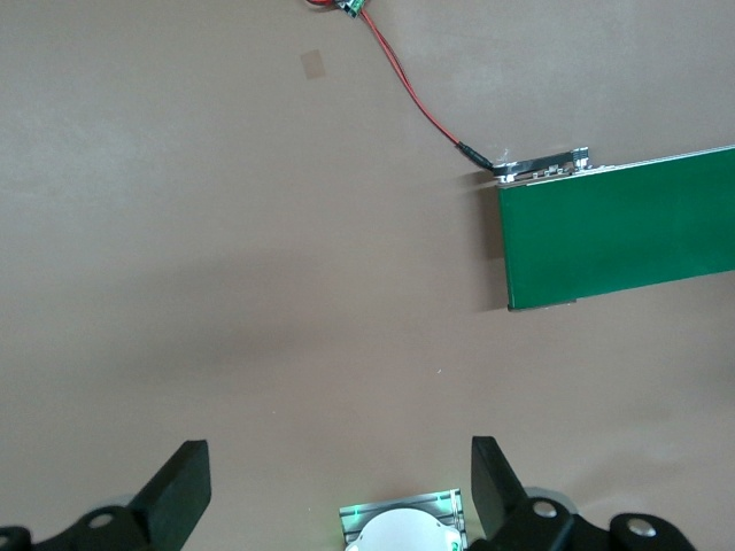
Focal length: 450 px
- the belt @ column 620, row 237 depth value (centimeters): 52.5
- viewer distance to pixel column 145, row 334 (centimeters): 61.4
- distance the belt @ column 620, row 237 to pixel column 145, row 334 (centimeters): 62.9
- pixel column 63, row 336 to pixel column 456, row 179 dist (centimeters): 57.5
